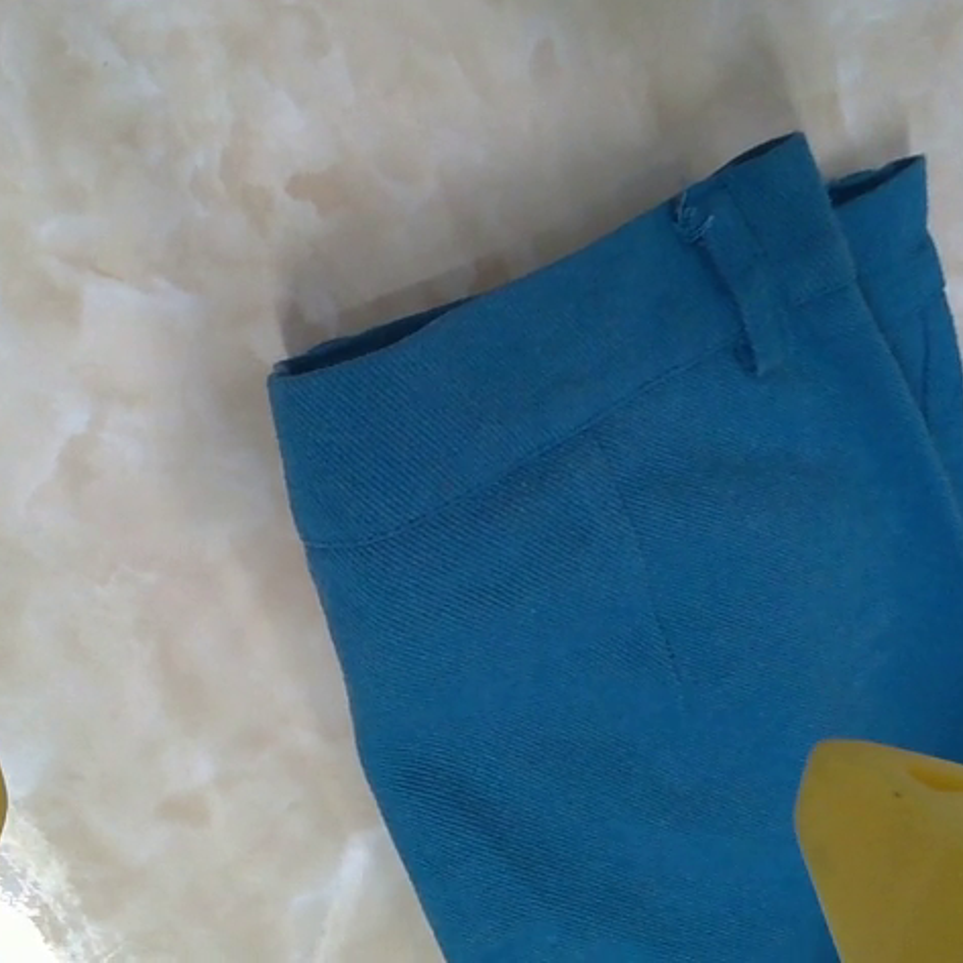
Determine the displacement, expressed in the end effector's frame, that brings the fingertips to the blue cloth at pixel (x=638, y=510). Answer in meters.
Right by 0.06 m / down by 0.02 m / forward by 0.11 m.
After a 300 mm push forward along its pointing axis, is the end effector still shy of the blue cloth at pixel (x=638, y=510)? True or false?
False.
